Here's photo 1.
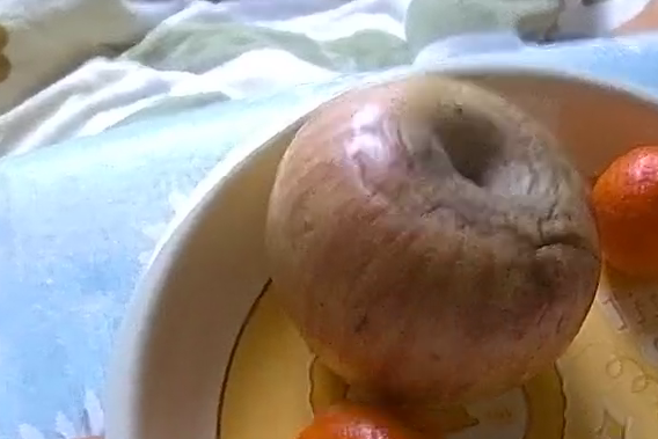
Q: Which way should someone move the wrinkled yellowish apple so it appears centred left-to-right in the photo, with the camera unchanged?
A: left
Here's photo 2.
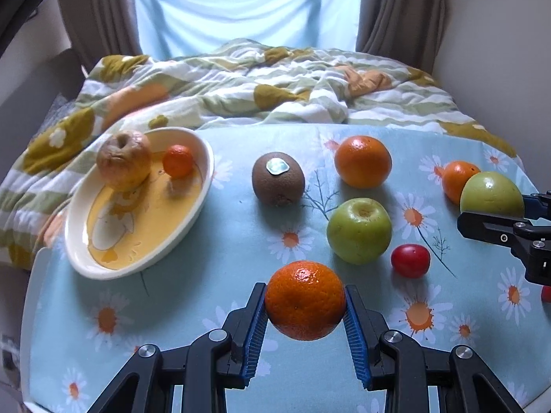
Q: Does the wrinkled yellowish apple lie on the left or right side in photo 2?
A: left
